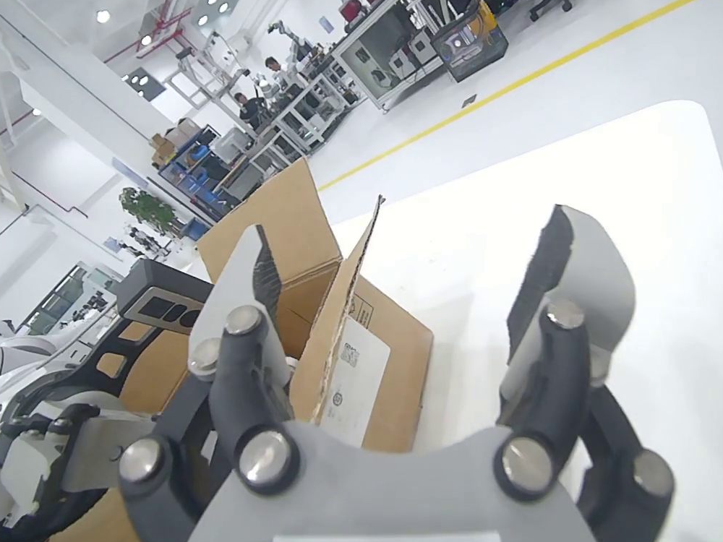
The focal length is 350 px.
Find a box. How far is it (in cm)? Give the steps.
Position in the image: (304, 273)
Edges: (260, 187), (413, 435)
Span in the image = sqrt((413 - 260)^2 + (435 - 187)^2) = 291 px
Real span ≈ 32.5 cm
Depth = focal length * real span / span in the image = 350 * 32.5 / 291 = 39.1 cm
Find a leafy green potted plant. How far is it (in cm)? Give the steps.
Position in the image: (149, 209)
Edges: (120, 195), (182, 226)
Span in the image = sqrt((182 - 120)^2 + (226 - 195)^2) = 69 px
Real span ≈ 97.0 cm
Depth = focal length * real span / span in the image = 350 * 97.0 / 69 = 492.0 cm
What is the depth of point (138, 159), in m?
4.283
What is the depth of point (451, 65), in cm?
290.7
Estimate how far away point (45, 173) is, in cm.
489.9
